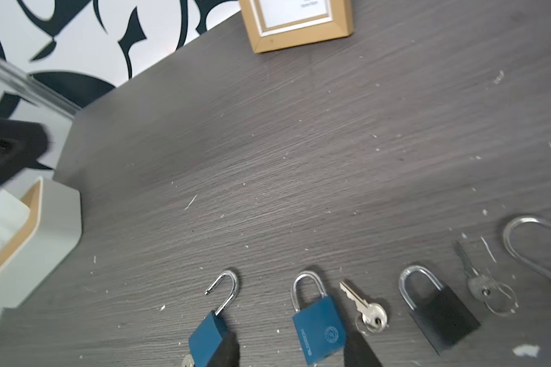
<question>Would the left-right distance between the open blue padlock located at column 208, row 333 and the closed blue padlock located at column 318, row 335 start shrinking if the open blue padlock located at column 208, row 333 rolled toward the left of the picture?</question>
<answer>no</answer>
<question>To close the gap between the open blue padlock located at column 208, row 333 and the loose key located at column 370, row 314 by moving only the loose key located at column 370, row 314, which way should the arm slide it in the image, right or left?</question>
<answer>left</answer>
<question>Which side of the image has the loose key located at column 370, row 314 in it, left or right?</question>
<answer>right</answer>
